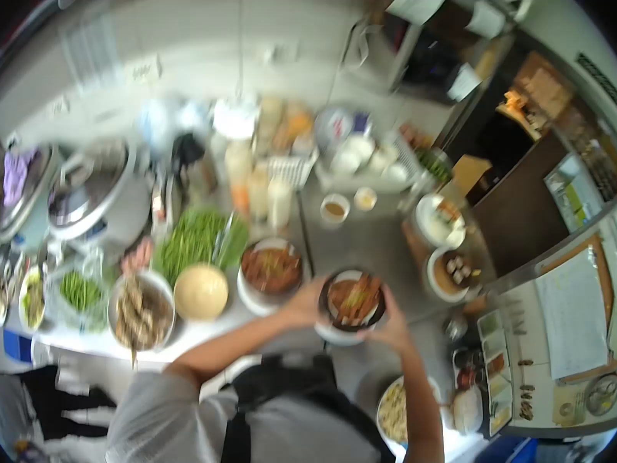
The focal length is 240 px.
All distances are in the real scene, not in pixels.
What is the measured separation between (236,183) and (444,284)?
0.70 metres

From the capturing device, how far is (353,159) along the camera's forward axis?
2.614ft

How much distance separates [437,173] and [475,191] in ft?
6.04

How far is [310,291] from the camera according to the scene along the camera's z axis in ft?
1.54

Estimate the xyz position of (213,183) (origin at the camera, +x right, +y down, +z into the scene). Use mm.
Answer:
(-318, -163, 741)

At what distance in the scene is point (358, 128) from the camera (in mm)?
855

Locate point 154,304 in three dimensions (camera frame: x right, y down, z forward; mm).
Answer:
(-399, 186, 498)

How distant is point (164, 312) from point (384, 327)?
530 mm

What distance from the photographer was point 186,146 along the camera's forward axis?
590mm

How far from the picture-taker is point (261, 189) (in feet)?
1.92

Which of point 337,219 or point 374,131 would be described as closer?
point 337,219

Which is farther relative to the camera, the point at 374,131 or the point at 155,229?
the point at 374,131

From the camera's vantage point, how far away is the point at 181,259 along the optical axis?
0.57 metres

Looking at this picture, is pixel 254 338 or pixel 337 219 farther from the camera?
pixel 337 219

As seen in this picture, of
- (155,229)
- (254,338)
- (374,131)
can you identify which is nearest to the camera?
(254,338)

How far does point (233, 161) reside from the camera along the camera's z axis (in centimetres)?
57.4

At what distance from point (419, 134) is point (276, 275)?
80.9cm

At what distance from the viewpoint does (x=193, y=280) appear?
1.820ft

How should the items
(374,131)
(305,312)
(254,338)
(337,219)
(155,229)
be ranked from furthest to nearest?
(374,131) → (337,219) → (155,229) → (305,312) → (254,338)

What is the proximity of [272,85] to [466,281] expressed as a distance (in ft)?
2.96

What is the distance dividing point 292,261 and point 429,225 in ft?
1.78

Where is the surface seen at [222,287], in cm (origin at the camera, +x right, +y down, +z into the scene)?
(-21.4, 13.9, 55.1)

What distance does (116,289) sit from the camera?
19.06 inches
